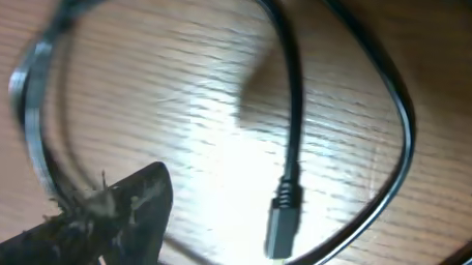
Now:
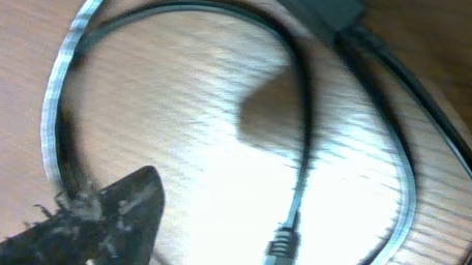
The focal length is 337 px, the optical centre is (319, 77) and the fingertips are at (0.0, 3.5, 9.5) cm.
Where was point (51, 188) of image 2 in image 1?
[44, 191]
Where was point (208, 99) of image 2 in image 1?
[205, 79]
